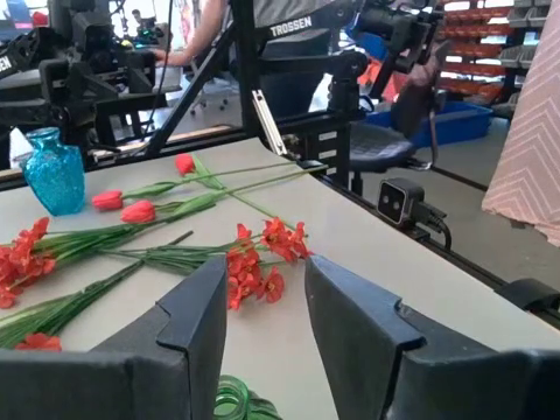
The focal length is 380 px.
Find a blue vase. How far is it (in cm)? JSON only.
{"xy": [51, 168], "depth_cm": 54.8}
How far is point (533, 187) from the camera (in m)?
1.832
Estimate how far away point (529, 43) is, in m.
2.920
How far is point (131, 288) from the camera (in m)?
0.400
